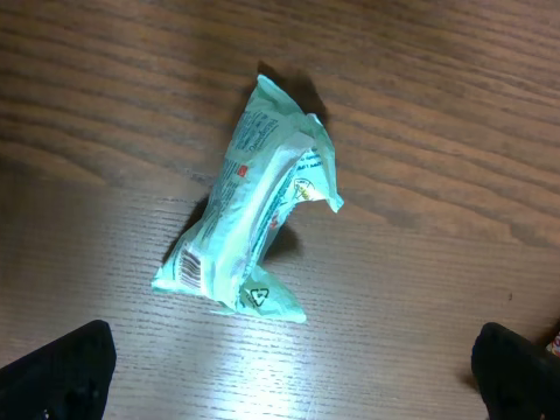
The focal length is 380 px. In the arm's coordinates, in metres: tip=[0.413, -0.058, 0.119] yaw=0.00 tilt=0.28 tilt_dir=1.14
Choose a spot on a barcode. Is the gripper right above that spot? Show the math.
Barcode: pixel (190, 272)
Spot straight below the gripper: (267, 249)
Gap right in the image ≈ -0.036 m
Gap up in the image ≈ -0.014 m
Image right, in the arm's axes = (cos(yaw), sin(yaw)) = (cos(0.00), sin(0.00)) = (1.000, 0.000)
Image up, in the arm's axes = (-sin(yaw), cos(yaw)) = (0.000, 1.000)
Move = gap right · image right + gap up · image up = -0.036 · (1.000, 0.000) + (-0.014) · (0.000, 1.000) = (-0.036, -0.014) m
Target = tip + move = (0.413, -0.058) + (-0.036, -0.014) = (0.377, -0.072) m
Distance to move = √((-0.036)² + (-0.014)²) = 0.039 m
Lined up (within 0.02 m)? 0.039 ≥ 0.02, so no
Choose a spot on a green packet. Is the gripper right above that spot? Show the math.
Green packet: pixel (277, 175)
Spot straight below the gripper: (267, 249)
Gap right in the image ≈ 0.004 m
Gap up in the image ≈ 0.034 m
Image right, in the arm's axes = (cos(yaw), sin(yaw)) = (cos(0.00), sin(0.00)) = (1.000, 0.000)
Image up, in the arm's axes = (-sin(yaw), cos(yaw)) = (0.000, 1.000)
Move = gap right · image right + gap up · image up = 0.004 · (1.000, 0.000) + 0.034 · (0.000, 1.000) = (0.004, 0.034) m
Target = tip + move = (0.413, -0.058) + (0.004, 0.034) = (0.417, -0.024) m
Distance to move = √(0.004² + 0.034²) = 0.034 m
Lined up (within 0.02 m)? 0.034 ≥ 0.02, so no
